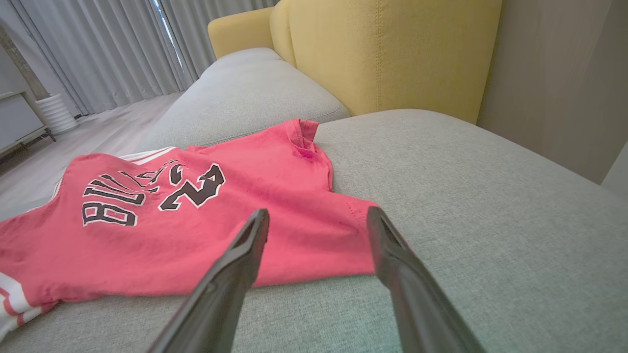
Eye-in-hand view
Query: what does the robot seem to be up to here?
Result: it seems to be reaching for a red piece of clothing, maybe to pick it up or fold it.
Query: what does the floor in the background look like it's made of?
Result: it looks like wood or a wood-look laminate.
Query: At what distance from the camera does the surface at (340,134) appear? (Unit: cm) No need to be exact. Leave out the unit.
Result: 36
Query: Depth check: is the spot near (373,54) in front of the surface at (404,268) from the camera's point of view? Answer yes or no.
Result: no
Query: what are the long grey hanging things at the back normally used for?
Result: covering a window and blocking light
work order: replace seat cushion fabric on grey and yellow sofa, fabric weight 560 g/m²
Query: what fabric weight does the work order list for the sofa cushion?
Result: the work order lists a fabric weight of 560 g/m².
